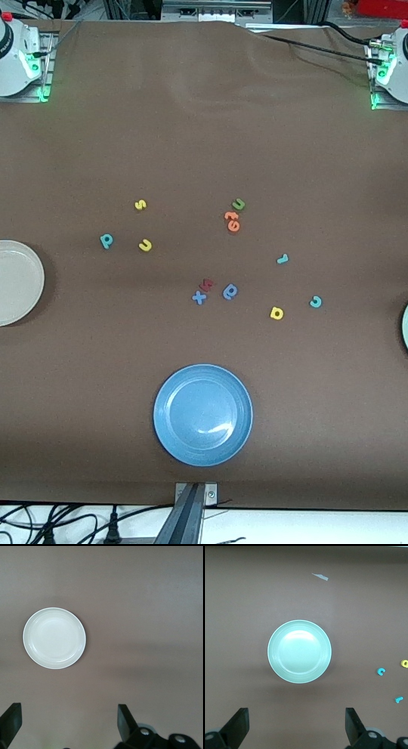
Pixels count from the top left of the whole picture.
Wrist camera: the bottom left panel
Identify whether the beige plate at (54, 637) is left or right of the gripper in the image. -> left
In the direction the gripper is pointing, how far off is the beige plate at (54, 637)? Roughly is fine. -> 0.39 m
